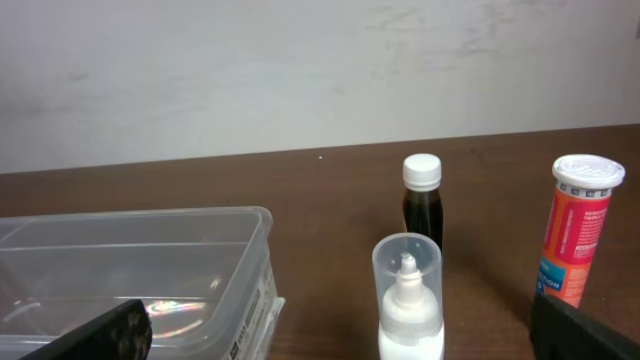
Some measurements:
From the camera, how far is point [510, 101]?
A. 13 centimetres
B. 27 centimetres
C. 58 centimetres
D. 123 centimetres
C
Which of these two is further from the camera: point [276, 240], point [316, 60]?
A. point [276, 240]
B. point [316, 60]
B
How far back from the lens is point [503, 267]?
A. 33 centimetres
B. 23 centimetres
A
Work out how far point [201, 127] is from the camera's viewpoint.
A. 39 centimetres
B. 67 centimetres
B
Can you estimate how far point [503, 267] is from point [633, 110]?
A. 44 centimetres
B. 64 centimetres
A
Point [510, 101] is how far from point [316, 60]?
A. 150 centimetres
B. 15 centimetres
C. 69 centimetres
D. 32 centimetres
D
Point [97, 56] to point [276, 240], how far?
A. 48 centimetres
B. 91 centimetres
A
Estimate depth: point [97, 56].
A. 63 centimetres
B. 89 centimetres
A
